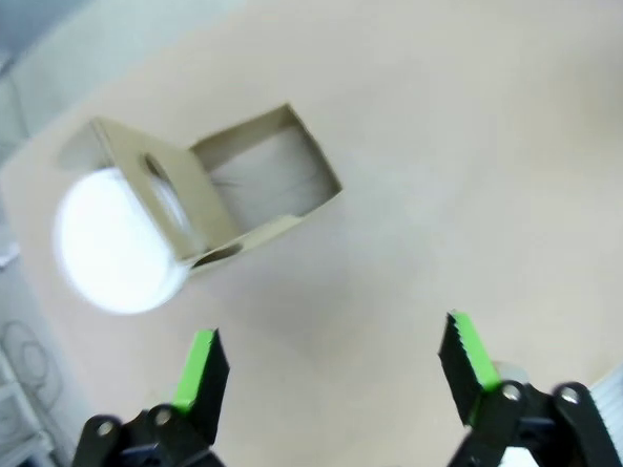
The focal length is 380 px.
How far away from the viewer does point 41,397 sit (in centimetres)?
136.4

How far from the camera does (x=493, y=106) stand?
36.1 cm

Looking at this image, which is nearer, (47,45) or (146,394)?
(146,394)

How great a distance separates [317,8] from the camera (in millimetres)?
370

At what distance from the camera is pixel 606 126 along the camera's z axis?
1.155 ft

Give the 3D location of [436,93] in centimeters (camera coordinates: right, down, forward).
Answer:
(13.0, -14.6, 36.5)

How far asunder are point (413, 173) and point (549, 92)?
199 millimetres

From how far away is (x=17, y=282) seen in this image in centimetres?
134.6

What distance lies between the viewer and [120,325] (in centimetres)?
39.2

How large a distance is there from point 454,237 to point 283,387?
0.780 feet

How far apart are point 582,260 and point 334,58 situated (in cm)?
35.8

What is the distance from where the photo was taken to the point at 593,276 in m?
0.359

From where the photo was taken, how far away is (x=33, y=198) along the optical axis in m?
0.396

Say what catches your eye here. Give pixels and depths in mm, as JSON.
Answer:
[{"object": "carrier", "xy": [261, 190], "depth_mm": 378}]

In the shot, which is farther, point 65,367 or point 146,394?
point 65,367

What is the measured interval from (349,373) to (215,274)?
0.173 metres

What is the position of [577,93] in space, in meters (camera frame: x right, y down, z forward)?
(0.316, -0.167, 0.354)
